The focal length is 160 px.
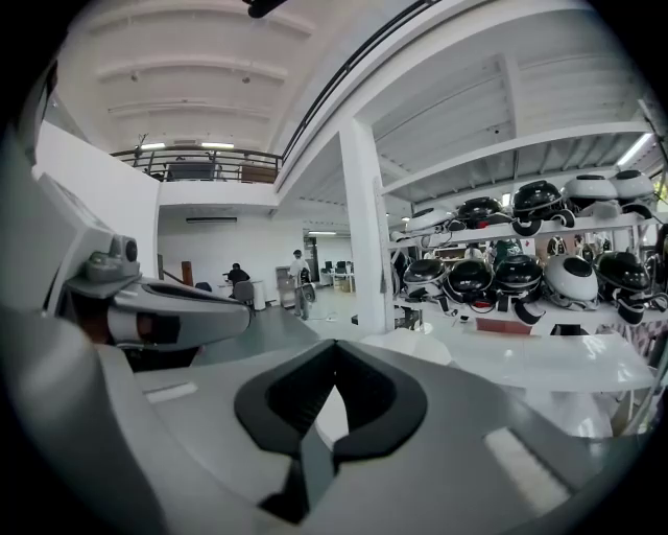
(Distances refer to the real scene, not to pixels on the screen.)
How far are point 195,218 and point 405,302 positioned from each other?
13.300ft

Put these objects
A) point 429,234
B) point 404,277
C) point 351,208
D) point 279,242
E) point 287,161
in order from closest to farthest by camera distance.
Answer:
point 429,234
point 404,277
point 351,208
point 287,161
point 279,242

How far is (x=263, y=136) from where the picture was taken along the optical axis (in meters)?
3.93

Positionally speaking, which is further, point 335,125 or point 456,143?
point 456,143

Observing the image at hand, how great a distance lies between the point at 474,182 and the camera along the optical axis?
2.916 ft

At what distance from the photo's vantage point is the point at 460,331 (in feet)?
3.72

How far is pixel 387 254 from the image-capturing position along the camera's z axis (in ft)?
3.71

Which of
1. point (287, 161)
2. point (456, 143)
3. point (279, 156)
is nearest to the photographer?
point (456, 143)

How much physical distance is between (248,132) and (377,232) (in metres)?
5.47

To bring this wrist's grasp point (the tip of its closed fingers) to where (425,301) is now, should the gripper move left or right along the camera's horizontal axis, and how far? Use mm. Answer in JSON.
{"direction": "right", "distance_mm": 573}

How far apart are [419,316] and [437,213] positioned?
3.533 feet

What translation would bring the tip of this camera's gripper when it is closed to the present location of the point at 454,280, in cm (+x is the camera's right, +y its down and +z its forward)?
(74.4, 5.0, 74.4)

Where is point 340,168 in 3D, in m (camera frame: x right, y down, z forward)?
(0.067, -1.565, 2.355)

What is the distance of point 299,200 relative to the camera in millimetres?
3401

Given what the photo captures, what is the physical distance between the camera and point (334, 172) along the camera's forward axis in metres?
2.47

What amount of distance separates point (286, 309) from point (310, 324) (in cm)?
92.2

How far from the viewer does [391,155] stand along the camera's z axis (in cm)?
196.1

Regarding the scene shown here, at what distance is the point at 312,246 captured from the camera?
5137 millimetres

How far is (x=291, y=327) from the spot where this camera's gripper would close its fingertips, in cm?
281.7

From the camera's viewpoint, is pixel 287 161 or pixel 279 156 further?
pixel 279 156

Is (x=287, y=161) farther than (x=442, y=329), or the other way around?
(x=287, y=161)

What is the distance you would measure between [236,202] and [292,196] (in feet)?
3.64

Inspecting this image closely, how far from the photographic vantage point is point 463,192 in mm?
1033

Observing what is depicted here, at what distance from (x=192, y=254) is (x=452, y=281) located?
15.775 ft

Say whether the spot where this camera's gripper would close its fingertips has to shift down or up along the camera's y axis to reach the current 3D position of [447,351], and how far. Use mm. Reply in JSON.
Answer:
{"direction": "down", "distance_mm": 446}

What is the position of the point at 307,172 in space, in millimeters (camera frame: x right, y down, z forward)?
(-410, -1277, 2008)

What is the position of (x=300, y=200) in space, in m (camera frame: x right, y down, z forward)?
(-0.838, -1.467, 3.412)
